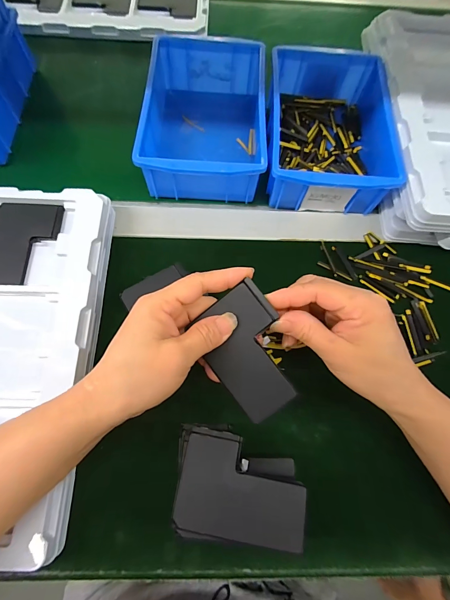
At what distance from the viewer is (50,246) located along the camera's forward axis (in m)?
0.309

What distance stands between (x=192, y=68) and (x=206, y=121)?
0.068 metres

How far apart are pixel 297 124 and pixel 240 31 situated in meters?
0.229

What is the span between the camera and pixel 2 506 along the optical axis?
18.6cm

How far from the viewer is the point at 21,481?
0.184 metres

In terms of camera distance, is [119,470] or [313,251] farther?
[313,251]

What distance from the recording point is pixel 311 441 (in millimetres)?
276

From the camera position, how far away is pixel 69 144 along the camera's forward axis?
453 mm

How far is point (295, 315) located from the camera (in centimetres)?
22.7

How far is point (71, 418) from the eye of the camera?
0.190m

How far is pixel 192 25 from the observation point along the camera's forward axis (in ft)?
1.503

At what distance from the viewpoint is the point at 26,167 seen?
44.3 centimetres

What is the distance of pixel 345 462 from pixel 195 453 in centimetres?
13.8

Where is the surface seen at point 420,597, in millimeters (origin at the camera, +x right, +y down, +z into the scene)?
(421, 638, 667)

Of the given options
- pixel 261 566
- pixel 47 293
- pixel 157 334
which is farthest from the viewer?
pixel 47 293

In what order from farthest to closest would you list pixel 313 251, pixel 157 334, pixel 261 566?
pixel 313 251
pixel 261 566
pixel 157 334

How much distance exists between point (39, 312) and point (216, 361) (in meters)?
0.173

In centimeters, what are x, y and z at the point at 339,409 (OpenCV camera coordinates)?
(10.3, 9.9, 28.1)

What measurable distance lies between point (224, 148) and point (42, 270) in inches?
9.98

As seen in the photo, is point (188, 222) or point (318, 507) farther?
point (188, 222)

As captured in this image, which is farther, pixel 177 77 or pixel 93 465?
pixel 177 77

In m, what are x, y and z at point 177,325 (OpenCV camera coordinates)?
(-0.034, 0.018, 0.225)

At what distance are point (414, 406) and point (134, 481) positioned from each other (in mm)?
228
